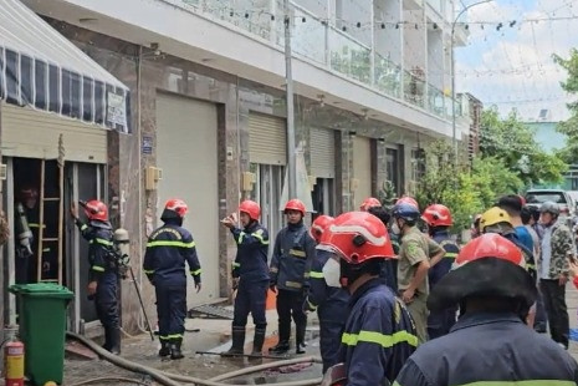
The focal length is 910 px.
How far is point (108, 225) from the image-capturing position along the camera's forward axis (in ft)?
35.1

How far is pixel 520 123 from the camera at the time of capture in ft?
162

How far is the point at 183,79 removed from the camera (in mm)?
14198

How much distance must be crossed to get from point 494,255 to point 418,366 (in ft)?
1.77

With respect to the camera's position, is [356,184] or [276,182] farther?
[356,184]

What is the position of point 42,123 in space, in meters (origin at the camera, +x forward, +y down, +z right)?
(10.98, -0.83, -2.95)

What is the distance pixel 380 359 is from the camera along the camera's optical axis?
3.80m

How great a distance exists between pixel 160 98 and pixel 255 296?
13.4ft

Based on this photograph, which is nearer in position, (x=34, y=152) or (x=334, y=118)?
(x=34, y=152)

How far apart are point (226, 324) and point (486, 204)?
18.5 metres

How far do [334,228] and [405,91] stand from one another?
22088mm

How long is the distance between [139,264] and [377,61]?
11719 mm

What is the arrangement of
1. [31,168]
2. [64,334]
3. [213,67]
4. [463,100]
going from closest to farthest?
1. [64,334]
2. [31,168]
3. [213,67]
4. [463,100]

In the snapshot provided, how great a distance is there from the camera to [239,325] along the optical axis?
11254 mm

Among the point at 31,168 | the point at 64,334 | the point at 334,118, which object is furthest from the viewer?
the point at 334,118

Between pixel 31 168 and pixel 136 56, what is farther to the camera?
pixel 136 56

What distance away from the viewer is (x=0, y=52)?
24.6ft

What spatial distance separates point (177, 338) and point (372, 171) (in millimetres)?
16193

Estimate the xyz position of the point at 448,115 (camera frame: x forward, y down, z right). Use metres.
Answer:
(31.42, -2.69, 5.52)

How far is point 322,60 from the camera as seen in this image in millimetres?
18476

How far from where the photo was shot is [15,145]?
1040cm

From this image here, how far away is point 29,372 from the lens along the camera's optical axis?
361 inches

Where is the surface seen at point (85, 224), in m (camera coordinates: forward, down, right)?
(10.71, 0.37, -2.38)
